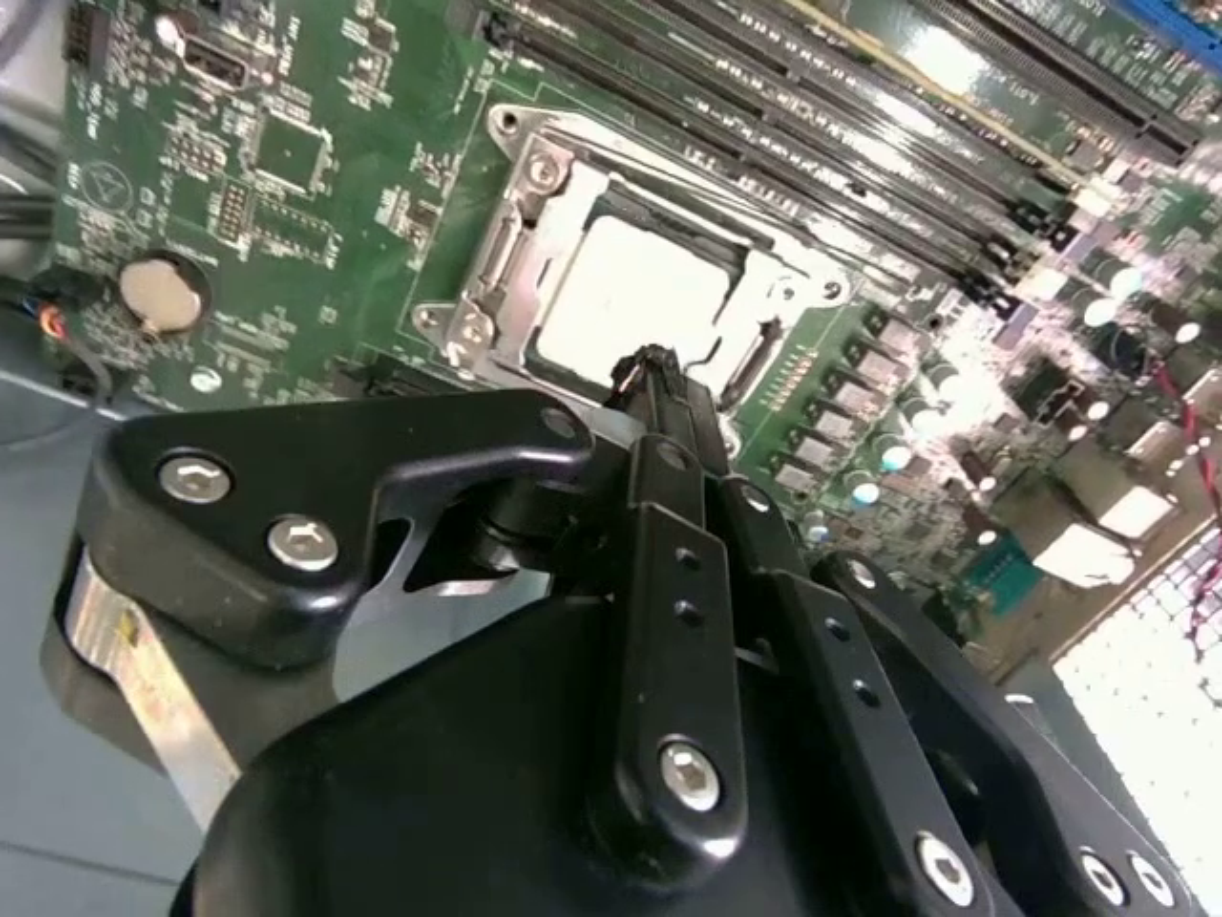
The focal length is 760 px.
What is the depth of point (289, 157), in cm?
18.6
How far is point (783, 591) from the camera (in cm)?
10.0
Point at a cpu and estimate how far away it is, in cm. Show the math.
Pixel: (631, 297)
Endpoints: (565, 279), (707, 350)
Size in pixels = √((707 − 565)² + (350 − 279)²) = 159 px
Physical size ≈ 4.3 cm
Distance = focal length × physical size ÷ size in pixels = 760 × 4.3 ÷ 159 = 20.6 cm
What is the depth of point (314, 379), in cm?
22.0
